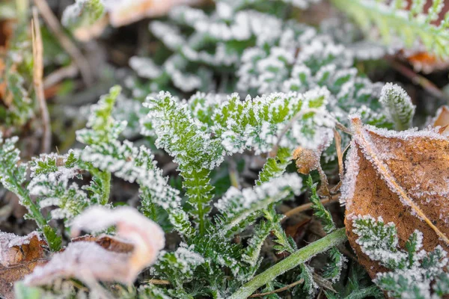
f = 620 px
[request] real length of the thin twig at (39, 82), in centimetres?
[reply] 5.4 centimeters.
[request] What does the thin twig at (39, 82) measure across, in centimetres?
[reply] 0.3 centimeters.
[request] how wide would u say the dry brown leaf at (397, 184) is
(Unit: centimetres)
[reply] 3.8 centimeters.
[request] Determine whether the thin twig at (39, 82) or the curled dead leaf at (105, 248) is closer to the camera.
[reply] The curled dead leaf.
